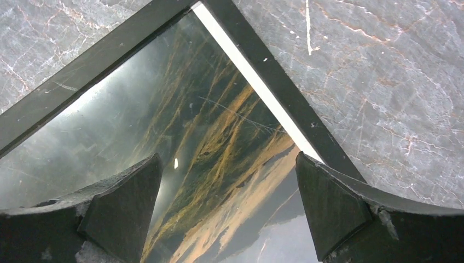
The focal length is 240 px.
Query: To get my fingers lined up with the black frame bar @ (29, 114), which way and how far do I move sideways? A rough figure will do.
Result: Best guess: 158 mm left.
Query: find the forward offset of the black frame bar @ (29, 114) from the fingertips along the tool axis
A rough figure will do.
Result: The black frame bar @ (29, 114) is 47 mm ahead.
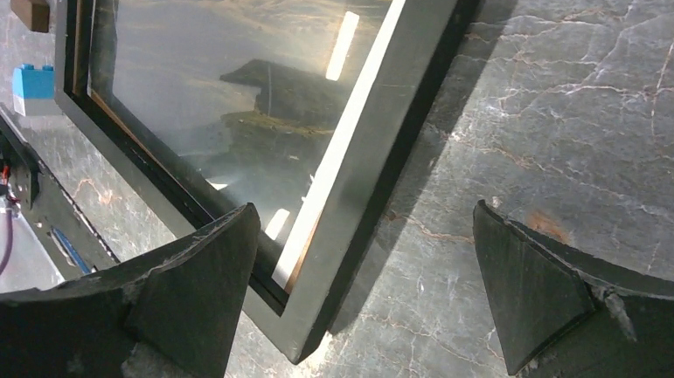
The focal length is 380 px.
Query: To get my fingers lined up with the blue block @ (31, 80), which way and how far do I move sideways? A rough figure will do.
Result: Best guess: 344 mm left.
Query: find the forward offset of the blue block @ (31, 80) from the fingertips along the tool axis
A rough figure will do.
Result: The blue block @ (31, 80) is 232 mm ahead.
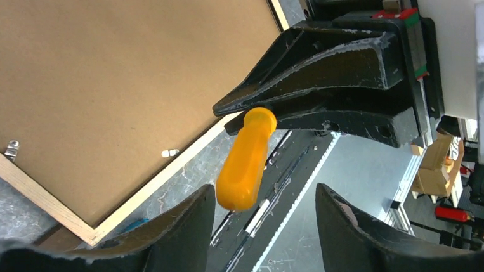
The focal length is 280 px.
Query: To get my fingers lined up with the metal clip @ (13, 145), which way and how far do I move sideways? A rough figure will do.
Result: Best guess: 248 mm left.
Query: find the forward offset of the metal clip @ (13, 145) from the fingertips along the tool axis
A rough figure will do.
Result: The metal clip @ (13, 145) is 98 mm ahead.
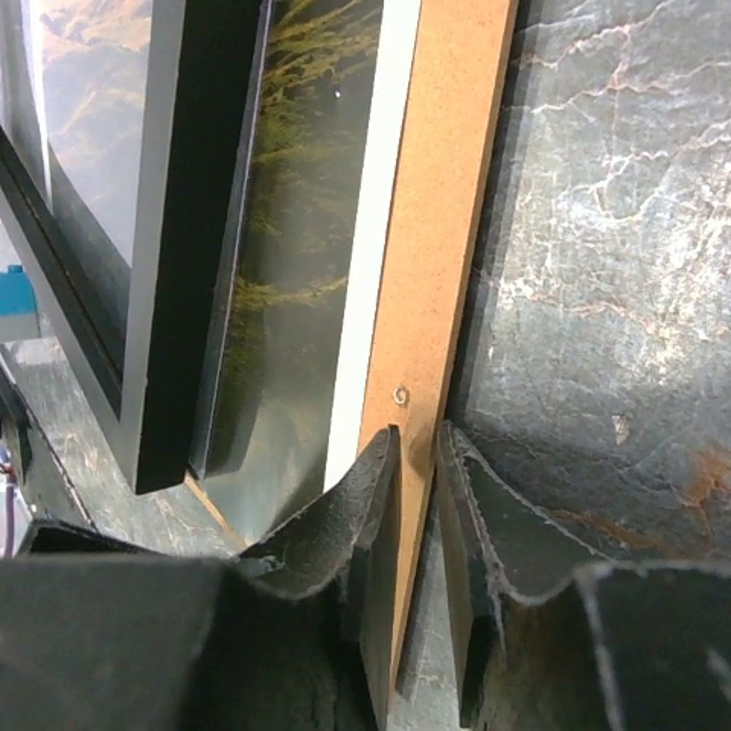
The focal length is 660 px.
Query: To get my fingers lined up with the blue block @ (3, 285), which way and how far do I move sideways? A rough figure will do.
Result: Best guess: 292 mm left.
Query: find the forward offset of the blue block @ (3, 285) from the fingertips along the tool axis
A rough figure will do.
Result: The blue block @ (3, 285) is 247 mm ahead.
